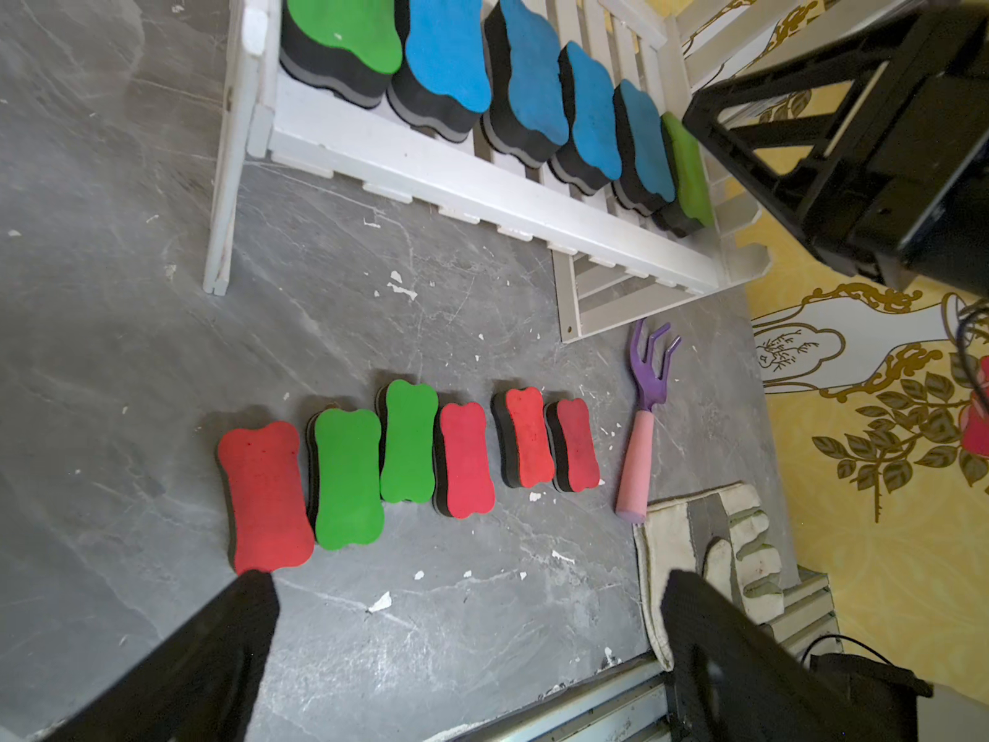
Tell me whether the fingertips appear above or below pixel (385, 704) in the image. above
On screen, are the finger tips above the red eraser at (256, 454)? no
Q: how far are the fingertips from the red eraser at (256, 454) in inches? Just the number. 6.3
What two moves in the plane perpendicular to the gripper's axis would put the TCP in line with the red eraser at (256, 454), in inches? 4.2 left and 1.9 down
